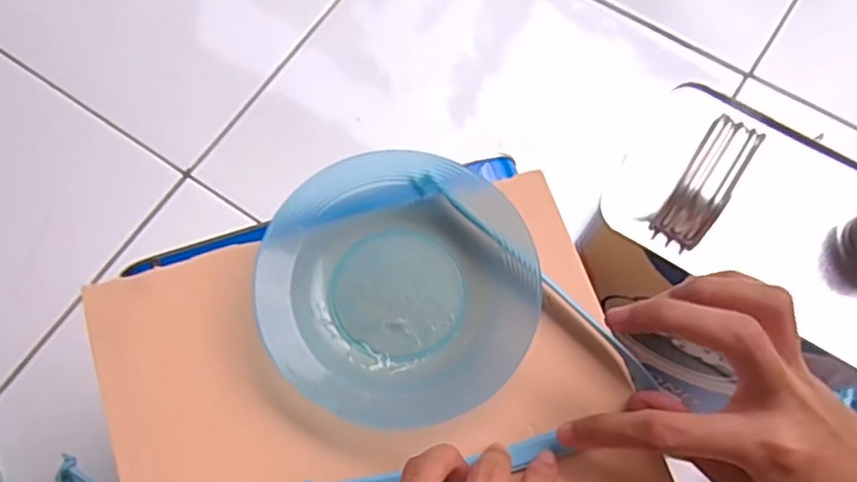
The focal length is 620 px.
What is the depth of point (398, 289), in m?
0.287
